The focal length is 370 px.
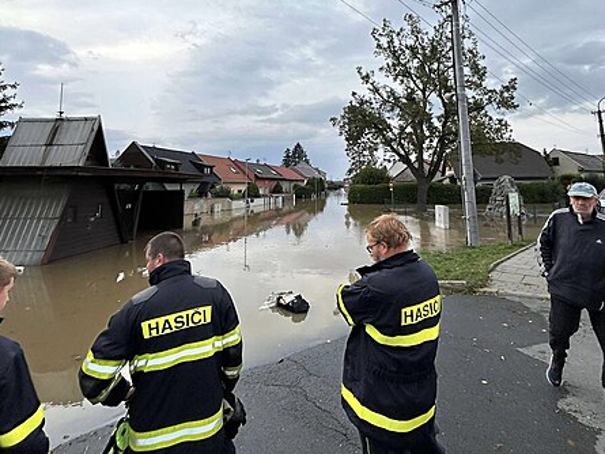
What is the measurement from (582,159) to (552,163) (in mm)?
4169

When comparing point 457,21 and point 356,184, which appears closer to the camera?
point 457,21

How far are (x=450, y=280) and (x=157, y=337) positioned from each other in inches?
240

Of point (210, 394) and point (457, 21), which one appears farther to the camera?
point (457, 21)

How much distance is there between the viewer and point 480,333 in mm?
4452

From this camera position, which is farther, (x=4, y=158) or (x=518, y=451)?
(x=4, y=158)

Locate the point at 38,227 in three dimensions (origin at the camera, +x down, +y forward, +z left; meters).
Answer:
(0.02, 11.52, 7.91)

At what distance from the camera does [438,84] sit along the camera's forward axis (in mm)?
23862

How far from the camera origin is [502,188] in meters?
16.1

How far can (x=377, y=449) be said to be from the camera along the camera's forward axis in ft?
6.01

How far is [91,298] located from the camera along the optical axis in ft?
25.3

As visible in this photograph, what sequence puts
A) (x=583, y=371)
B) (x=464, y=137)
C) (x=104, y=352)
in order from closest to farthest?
(x=104, y=352), (x=583, y=371), (x=464, y=137)

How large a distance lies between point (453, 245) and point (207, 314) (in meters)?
12.4

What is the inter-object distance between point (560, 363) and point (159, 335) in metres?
3.28

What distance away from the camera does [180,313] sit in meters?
1.72

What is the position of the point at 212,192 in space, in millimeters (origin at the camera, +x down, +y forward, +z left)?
(-3711, 40266, 9514)

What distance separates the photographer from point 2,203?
12.0 meters

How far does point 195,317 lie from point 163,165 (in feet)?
129

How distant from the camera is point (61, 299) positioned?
7606mm

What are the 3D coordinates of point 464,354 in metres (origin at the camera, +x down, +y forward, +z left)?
(1.35, 3.91, -1.72)

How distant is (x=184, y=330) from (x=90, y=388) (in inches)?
16.5

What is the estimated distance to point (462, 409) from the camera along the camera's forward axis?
9.50 ft

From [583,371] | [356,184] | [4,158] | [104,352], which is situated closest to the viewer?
[104,352]
